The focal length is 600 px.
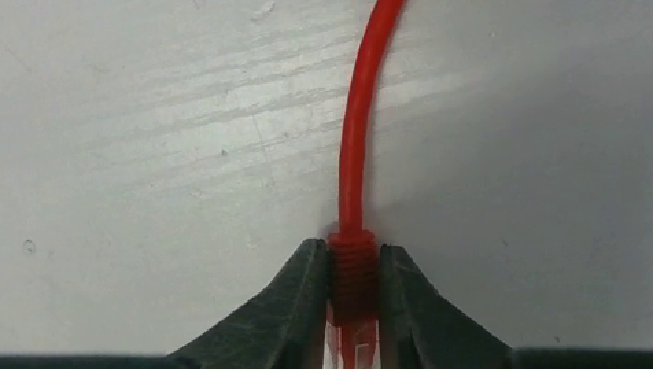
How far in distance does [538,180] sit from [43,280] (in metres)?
0.138

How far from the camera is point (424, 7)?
0.441 ft

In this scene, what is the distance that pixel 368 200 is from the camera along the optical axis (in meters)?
0.147

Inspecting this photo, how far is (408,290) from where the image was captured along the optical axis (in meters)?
0.106

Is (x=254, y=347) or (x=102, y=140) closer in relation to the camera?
(x=254, y=347)

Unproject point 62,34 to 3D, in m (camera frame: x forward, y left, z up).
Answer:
(0.155, 0.067, 0.038)

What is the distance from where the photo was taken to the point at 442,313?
95 mm

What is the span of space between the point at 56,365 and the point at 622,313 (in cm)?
13.9

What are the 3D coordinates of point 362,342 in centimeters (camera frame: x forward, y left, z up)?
(14.7, -0.9, -3.9)

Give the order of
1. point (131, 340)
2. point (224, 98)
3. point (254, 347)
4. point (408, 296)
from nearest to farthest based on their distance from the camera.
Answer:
point (254, 347), point (408, 296), point (224, 98), point (131, 340)

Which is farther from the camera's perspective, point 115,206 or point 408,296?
point 115,206

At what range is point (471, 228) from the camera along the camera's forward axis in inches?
5.65

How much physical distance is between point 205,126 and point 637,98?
0.338 feet

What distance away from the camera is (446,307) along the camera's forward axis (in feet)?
0.317

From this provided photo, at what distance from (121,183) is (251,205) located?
36 millimetres

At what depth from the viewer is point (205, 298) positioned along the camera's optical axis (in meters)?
0.163

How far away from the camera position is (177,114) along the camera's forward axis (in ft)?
0.502

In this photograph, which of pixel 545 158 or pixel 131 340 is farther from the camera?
pixel 131 340

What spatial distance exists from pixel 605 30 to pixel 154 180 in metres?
0.116

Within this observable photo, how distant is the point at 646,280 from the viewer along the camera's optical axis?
137mm

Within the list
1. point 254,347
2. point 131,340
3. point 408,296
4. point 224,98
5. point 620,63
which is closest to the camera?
point 254,347

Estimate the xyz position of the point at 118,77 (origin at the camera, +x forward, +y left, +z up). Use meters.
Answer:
(0.154, 0.053, 0.027)

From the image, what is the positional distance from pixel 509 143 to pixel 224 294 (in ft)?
0.275
